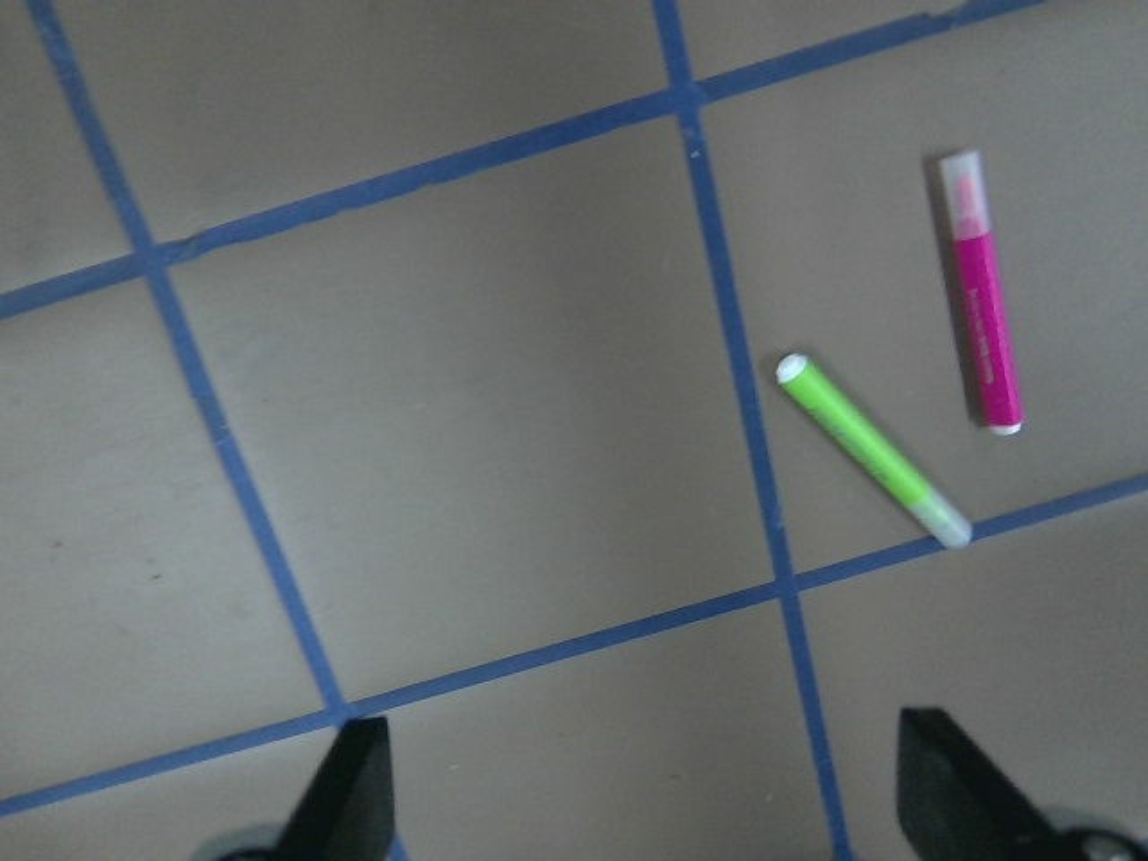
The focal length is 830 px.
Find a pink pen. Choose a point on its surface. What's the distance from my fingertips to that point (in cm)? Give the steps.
Where the fingertips would meet: pixel (639, 730), depth ≈ 16.0 cm
Pink pen: pixel (974, 246), depth ≈ 34.7 cm
Forward = object depth - fingertip depth = 34.7 - 16.0 = 18.7 cm
Right of the fingertips ≈ 15.4 cm
Down from the fingertips ≈ -13.4 cm
Total distance = √(forward² + right² + down²) = √(18.7² + 15.4² + (-13.4)²) = 27.7 cm
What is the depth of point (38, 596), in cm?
36.0
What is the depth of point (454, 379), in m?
0.348
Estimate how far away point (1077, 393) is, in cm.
36.9
